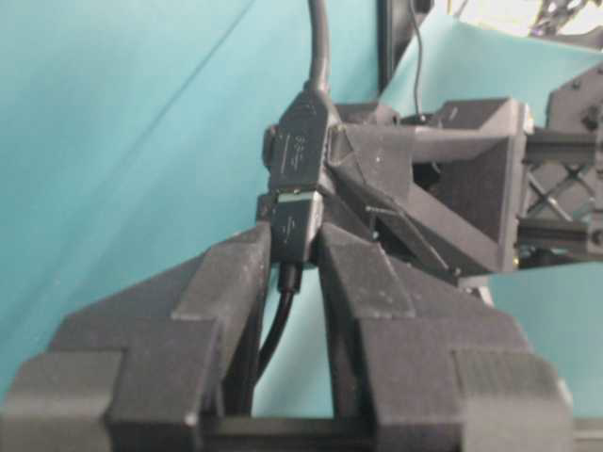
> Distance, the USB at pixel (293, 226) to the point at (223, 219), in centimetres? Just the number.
30.4
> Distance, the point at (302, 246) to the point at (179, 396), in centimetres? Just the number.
9.3
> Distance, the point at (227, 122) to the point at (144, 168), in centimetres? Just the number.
9.4
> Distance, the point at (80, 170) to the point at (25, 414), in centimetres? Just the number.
24.7
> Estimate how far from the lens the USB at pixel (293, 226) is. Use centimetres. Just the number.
16.1
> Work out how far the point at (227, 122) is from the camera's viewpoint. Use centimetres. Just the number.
42.2
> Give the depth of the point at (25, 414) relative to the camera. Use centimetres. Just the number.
6.6
